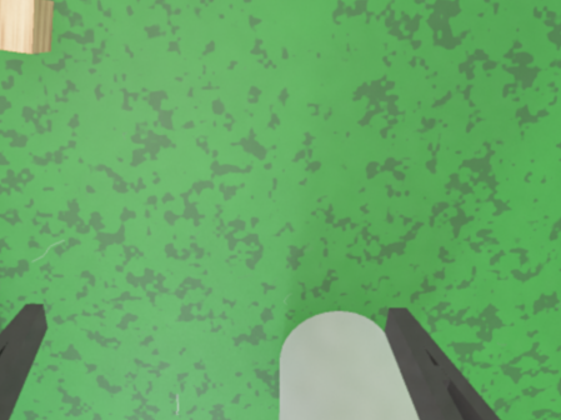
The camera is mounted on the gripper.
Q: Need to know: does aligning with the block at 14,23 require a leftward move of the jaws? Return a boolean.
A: true
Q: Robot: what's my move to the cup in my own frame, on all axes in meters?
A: 0.052 meters to the right, 0.077 meters down, 0.040 meters forward
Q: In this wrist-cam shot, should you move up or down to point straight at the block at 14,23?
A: up
